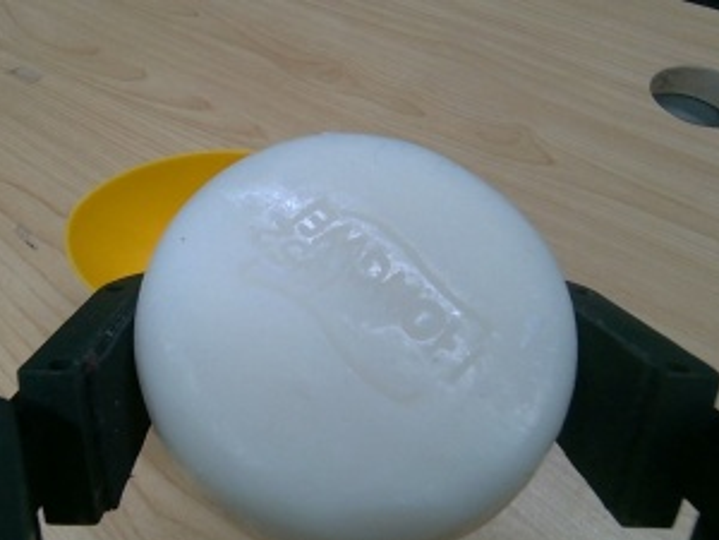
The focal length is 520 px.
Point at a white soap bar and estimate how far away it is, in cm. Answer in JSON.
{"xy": [355, 330], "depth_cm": 6.9}
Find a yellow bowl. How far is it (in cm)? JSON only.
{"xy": [123, 214], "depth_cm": 17.9}
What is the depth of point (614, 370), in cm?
7.4
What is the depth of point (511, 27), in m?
0.31
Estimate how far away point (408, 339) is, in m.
0.07
